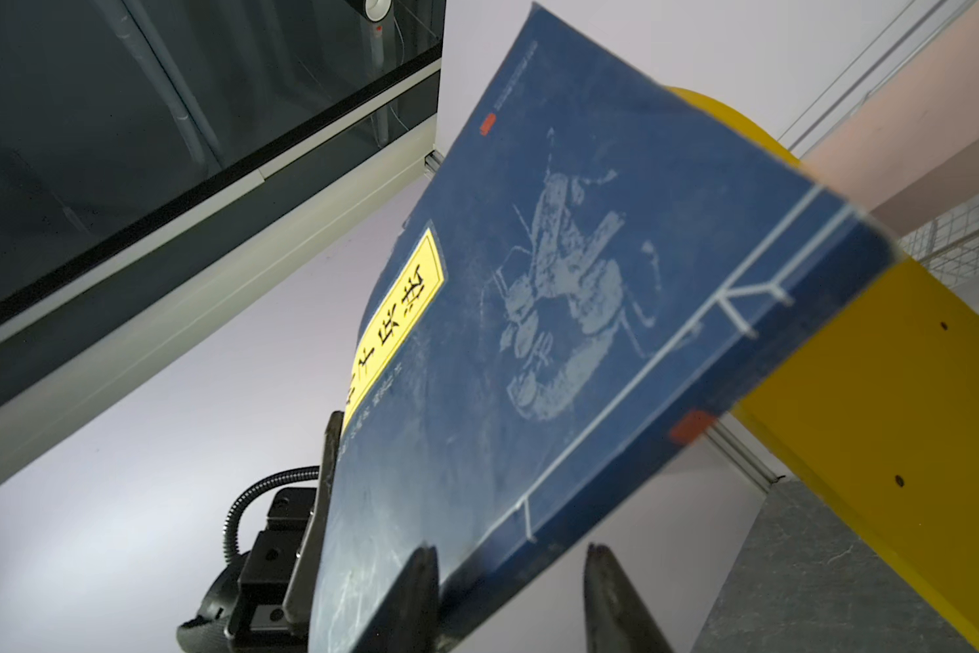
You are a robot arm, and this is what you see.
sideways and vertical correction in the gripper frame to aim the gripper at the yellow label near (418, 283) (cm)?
3.3 cm left / 2.1 cm up

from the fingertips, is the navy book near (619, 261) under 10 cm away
Yep

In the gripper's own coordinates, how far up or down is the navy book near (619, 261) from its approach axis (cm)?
5.8 cm up

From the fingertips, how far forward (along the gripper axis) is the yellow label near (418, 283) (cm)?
Approx. 9.7 cm

